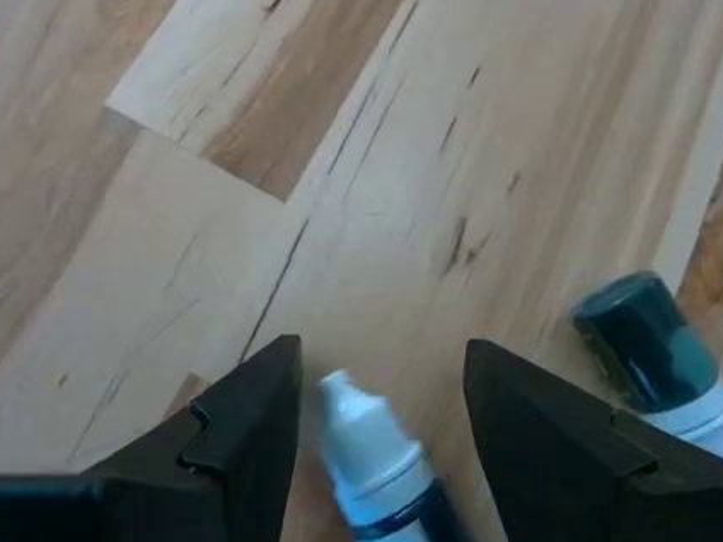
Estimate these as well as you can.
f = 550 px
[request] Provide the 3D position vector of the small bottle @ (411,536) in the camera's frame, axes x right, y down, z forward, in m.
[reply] (0.012, 0.046, 0.096)
